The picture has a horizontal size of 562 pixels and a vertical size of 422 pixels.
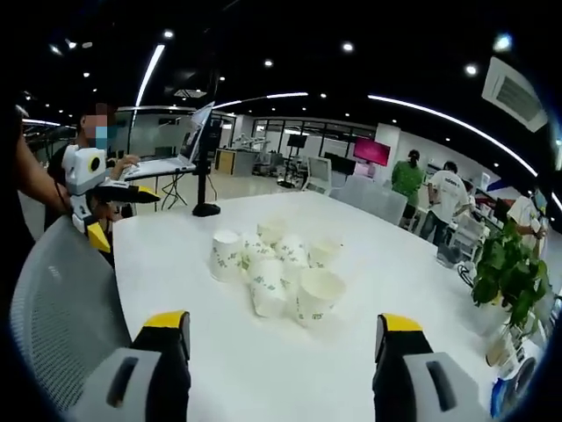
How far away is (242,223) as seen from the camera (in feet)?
1.99

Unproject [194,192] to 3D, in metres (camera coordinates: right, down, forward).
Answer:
(-1.614, -0.602, 3.131)

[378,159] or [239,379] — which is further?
[378,159]

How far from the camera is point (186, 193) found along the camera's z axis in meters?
3.00

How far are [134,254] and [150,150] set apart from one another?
20.573 ft

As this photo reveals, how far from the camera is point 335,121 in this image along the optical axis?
5.08 metres

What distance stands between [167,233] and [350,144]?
19.210 ft

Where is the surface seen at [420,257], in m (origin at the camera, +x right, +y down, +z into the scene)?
(0.601, 0.137, 0.628)

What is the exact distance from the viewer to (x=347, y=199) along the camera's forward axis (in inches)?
46.53

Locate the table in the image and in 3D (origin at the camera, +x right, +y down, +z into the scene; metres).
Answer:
(176, 264), at (-0.231, 0.085, 0.352)

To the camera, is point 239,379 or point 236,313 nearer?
point 239,379

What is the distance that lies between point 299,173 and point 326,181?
3301 mm

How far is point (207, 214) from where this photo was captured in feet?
1.98

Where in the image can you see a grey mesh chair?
(61, 308)

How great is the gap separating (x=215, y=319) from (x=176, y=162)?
2.141 ft

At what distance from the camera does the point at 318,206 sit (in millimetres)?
989

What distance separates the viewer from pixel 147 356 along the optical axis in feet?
0.15

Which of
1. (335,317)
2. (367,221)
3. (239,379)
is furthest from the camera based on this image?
(367,221)

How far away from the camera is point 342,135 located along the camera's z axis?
5139mm
